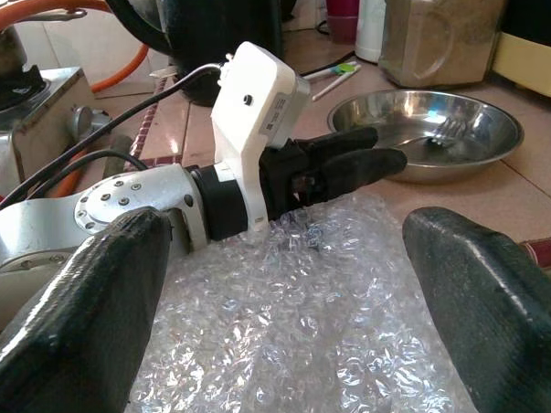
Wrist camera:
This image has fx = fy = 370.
the surface at x=497, y=26 camera range = 41.1cm.
the surface at x=162, y=190 z distance from camera = 19.6cm.
the surface at x=154, y=288/the surface at x=302, y=405 farther from lens = The surface at x=302, y=405.
the surface at x=433, y=171 depth (from camera) = 27.3cm.
3D distance between the surface at x=193, y=144 and the surface at x=162, y=190 = 21.4cm.
closer to camera (the surface at x=371, y=12 vs the surface at x=193, y=144) = The surface at x=193, y=144.
3D dist the surface at x=371, y=12 to the surface at x=302, y=405 = 55.9cm.
